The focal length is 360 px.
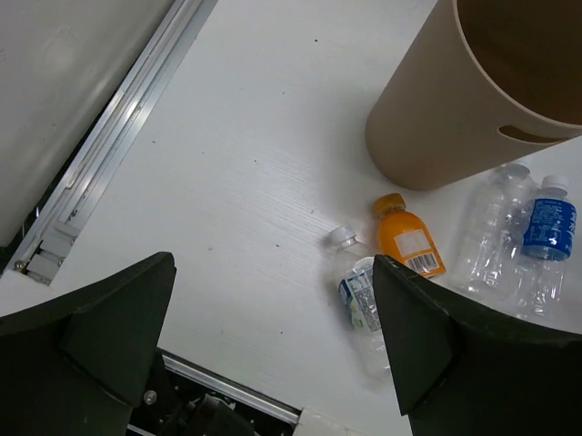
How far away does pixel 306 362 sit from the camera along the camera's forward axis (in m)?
0.449

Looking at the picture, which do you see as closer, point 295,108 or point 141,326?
point 141,326

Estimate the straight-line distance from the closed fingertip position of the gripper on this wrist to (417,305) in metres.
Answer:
0.067

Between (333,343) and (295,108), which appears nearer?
(333,343)

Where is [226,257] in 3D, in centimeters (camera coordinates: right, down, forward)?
(-7.4, 4.6, 46.0)

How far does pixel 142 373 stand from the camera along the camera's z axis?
119mm

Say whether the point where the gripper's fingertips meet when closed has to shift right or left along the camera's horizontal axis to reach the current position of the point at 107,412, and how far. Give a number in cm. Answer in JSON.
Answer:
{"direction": "left", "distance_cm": 4.3}

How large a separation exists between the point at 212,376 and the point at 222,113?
34.3 cm

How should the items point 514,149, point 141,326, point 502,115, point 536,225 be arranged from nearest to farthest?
point 141,326
point 502,115
point 514,149
point 536,225

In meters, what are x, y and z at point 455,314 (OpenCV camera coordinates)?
(0.040, 0.022, 0.083)

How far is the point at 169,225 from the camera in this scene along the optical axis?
0.458 m

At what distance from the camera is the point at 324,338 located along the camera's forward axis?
1.498 ft

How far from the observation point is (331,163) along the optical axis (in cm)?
49.9

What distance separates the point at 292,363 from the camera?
0.447m

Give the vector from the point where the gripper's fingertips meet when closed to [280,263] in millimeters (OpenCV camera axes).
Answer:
(1, 38, 317)

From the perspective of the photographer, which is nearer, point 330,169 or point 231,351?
point 231,351

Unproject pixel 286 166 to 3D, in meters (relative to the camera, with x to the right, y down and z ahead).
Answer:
(0.004, -0.075, 0.491)

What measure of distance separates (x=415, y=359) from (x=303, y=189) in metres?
0.396

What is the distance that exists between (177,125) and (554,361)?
1.621ft

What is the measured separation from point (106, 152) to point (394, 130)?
0.373m

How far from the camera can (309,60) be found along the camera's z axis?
0.523m

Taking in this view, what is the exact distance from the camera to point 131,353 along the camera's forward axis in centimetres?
11.0

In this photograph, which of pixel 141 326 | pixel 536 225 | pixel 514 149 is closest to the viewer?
pixel 141 326

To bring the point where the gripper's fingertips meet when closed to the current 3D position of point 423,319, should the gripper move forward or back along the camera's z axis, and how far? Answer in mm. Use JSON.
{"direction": "back", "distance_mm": 55}

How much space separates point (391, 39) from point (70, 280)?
1.851 feet

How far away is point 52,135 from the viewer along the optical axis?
1.447 ft

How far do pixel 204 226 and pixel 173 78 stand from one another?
0.214 m
